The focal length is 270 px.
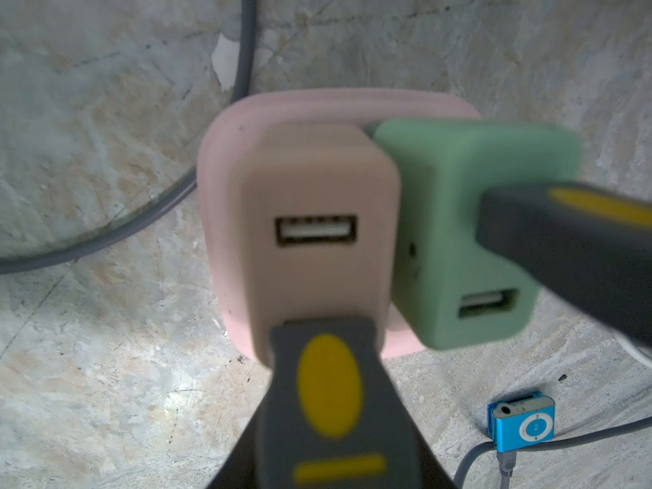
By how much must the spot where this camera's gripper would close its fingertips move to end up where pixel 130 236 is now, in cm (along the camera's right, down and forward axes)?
(-8.3, -5.3, 2.0)

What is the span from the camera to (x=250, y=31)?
93mm

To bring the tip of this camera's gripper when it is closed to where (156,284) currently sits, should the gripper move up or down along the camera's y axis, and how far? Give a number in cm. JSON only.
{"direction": "up", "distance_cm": 3.3}

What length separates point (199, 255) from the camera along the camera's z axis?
123 mm

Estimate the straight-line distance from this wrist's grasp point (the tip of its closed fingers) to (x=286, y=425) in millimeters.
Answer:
53

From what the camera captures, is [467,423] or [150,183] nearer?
[150,183]

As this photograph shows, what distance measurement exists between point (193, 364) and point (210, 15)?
0.145 m

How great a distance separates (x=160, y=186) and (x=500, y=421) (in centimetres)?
23.0

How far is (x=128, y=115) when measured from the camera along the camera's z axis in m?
0.100

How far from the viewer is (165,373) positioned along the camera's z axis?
145mm

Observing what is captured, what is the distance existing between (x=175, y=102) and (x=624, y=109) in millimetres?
190

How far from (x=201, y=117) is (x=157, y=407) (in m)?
0.146

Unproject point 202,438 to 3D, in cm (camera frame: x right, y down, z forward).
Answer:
(-7.4, 10.9, 16.6)

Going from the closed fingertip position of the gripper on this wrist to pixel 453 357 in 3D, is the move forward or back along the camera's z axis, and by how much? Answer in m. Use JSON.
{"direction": "forward", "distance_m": 0.071}

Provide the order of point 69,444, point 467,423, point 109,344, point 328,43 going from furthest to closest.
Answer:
point 467,423, point 69,444, point 109,344, point 328,43

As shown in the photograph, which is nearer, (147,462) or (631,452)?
(147,462)

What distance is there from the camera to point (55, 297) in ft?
0.400

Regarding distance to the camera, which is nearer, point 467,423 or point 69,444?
point 69,444

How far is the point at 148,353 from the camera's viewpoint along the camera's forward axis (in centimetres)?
13.9

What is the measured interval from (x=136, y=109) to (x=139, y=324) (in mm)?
90

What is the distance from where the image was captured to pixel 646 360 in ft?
0.524

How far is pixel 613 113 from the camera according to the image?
0.122 meters

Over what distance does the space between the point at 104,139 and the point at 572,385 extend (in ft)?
0.973

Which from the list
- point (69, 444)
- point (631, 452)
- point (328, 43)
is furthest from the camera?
point (631, 452)

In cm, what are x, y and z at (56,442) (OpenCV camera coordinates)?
(-14.9, 10.2, 15.3)

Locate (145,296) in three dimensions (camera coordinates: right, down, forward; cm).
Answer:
(-8.3, 2.2, 12.7)

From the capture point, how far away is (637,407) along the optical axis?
21.0 cm
